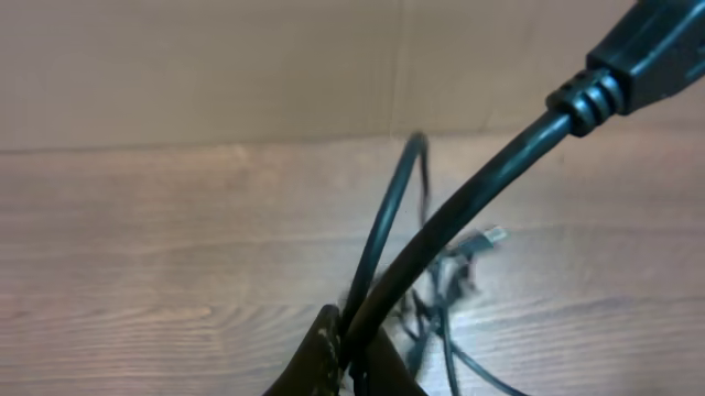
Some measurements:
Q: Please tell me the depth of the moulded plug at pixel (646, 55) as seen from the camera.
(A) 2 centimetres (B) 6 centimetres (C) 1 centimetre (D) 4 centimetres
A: B
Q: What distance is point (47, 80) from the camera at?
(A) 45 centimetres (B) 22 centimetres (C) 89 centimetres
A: A
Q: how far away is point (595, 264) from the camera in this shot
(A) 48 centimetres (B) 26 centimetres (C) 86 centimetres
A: A
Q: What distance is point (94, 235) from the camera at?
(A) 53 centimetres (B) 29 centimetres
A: A
